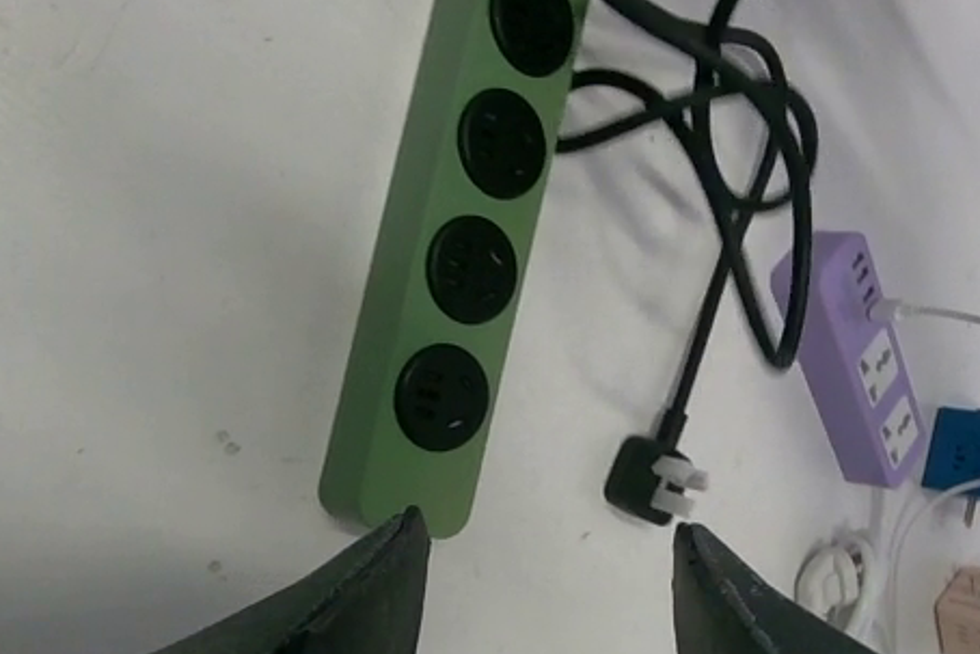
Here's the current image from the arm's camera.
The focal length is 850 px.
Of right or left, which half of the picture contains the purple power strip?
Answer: right
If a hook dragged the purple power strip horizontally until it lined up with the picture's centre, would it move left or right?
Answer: left
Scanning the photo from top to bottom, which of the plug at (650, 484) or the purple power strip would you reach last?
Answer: the plug
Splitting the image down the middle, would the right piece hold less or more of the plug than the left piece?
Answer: more
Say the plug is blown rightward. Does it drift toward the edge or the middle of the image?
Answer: the edge
